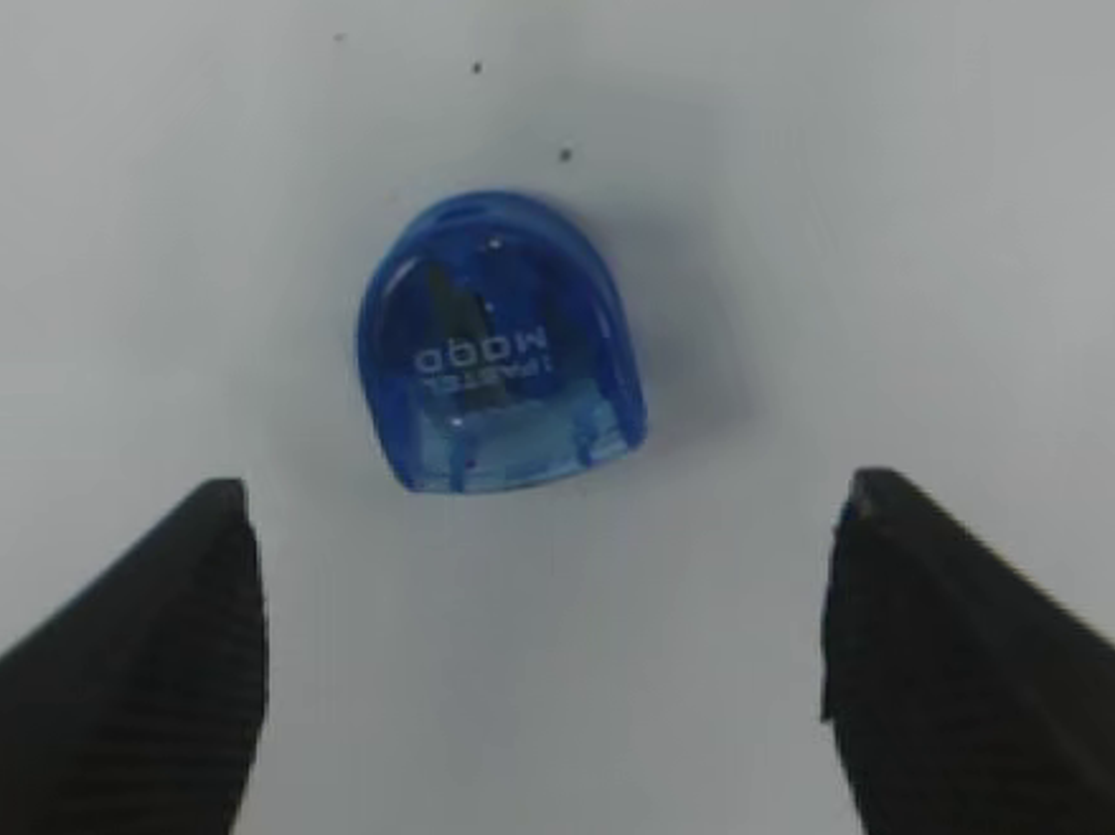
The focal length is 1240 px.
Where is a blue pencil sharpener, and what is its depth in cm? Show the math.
Location: (499, 343)
Opposite edges: (358, 375), (624, 309)
Span in pixels = √((624 - 358)² + (375 - 309)²) = 274 px
Physical span ≈ 3.7 cm
Depth = focal length · physical span / span in pixels = 1240 · 3.7 / 274 = 16.7 cm
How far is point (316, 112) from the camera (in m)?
0.177
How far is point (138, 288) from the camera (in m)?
0.186
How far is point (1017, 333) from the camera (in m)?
0.180
